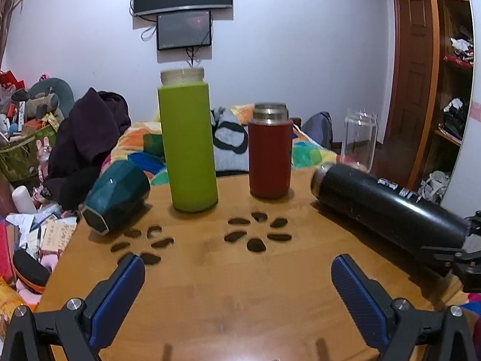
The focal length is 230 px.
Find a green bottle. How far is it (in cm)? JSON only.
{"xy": [184, 98], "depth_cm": 22.7}
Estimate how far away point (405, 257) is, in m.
0.193
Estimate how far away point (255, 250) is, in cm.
22.6
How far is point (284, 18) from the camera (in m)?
1.393
